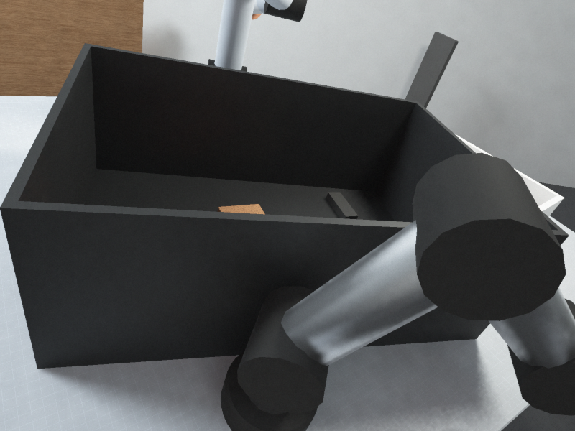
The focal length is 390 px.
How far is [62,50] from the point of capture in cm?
202.1

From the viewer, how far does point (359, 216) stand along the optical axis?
80.4 centimetres

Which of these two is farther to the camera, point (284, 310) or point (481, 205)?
point (284, 310)

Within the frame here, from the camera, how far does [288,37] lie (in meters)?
2.523

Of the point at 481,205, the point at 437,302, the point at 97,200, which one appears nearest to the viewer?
the point at 481,205

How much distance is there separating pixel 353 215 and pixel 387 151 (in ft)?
0.560

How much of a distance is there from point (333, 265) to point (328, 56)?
2491 millimetres

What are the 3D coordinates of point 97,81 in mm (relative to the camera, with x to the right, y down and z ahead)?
(-299, -211, 617)

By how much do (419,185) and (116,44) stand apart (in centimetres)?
229.0

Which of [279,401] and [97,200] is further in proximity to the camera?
[97,200]

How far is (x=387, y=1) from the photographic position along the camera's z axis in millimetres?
2468

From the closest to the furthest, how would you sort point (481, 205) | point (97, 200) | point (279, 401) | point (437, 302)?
point (481, 205), point (437, 302), point (279, 401), point (97, 200)

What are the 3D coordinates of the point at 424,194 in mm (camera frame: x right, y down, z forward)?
(100, -16, 287)

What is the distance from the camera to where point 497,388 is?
552 mm

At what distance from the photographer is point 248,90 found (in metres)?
0.681

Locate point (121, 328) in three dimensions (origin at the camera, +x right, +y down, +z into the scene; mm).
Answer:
(-173, 118, 409)

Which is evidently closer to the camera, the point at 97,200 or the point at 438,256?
the point at 438,256

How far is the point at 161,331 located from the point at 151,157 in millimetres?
392

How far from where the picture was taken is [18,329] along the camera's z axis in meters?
0.448

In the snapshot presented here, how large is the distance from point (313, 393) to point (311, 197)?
50.5cm

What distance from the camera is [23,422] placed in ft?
1.242

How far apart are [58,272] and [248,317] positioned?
19.9cm

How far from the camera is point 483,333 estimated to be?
2.071ft
